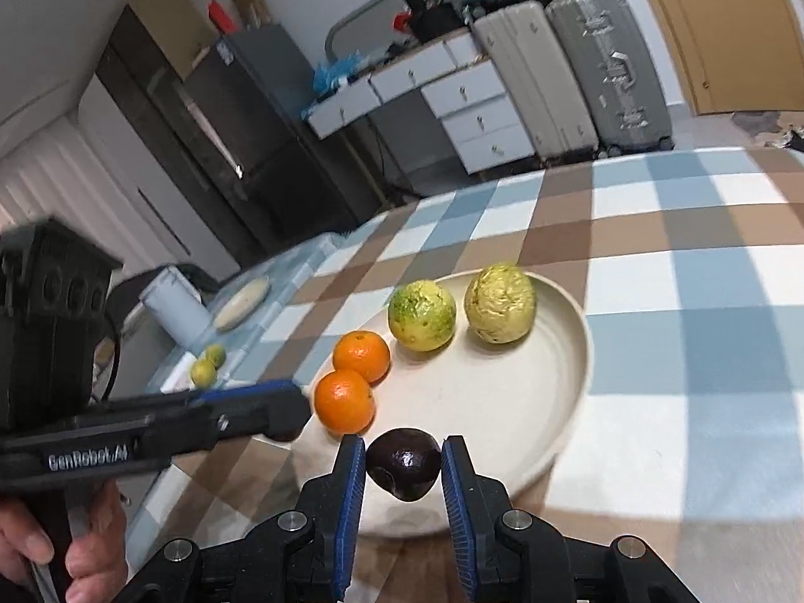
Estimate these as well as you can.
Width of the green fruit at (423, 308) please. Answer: Approx. 4.7 cm
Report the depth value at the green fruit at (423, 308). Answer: Approx. 25.5 cm
